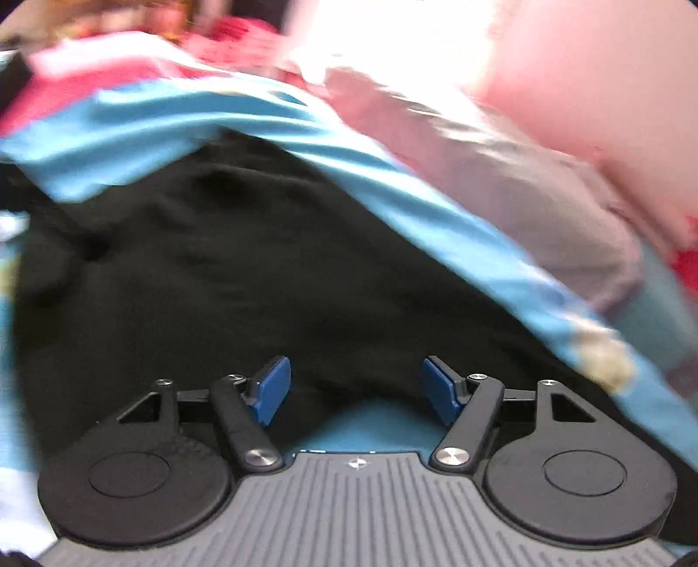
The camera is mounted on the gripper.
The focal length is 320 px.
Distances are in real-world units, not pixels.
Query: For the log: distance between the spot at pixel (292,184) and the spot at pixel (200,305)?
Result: Approximately 0.146 m
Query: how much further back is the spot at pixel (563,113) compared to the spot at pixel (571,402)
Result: Approximately 0.850 m
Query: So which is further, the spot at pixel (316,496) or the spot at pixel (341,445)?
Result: The spot at pixel (341,445)
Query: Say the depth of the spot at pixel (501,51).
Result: Approximately 0.978 m
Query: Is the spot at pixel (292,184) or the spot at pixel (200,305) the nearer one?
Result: The spot at pixel (200,305)
